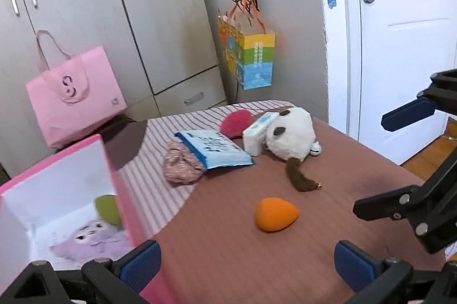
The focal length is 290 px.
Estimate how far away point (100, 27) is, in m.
0.870
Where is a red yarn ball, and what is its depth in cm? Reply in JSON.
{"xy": [234, 125], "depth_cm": 50.2}
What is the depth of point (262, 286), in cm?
29.6
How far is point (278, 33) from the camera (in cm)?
84.9
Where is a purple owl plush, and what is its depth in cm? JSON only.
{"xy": [97, 240], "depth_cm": 32.6}
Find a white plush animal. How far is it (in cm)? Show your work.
Location: (291, 137)
Edges: (283, 110), (303, 191)
Size in the image = √((303 − 283)² + (191 − 110)²) = 83 px
Actual size ≈ 12.4 cm
Depth = focal length × actual size ÷ size in the image = 290 × 12.4 ÷ 83 = 43.3 cm
